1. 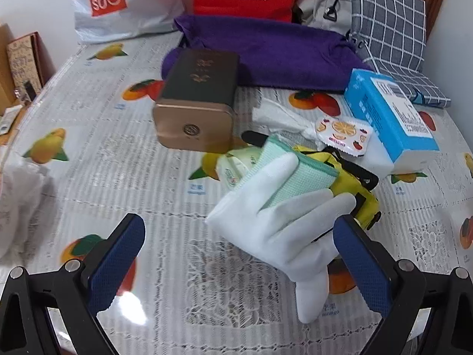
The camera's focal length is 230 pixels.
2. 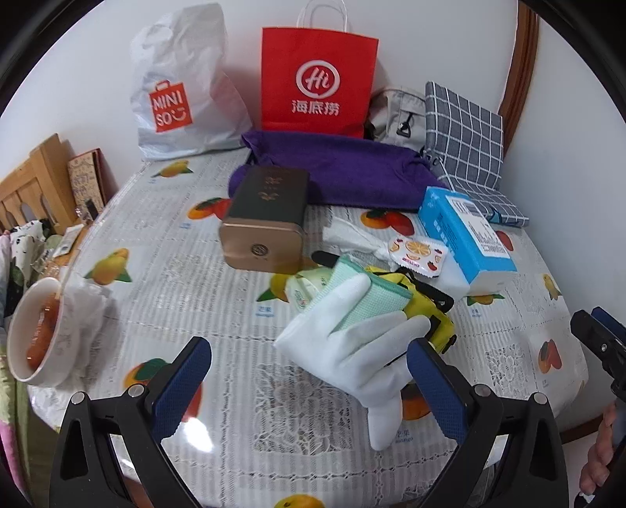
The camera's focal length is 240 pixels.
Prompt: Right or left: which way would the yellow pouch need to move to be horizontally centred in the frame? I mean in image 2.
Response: Left

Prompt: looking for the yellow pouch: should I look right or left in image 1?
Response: Right

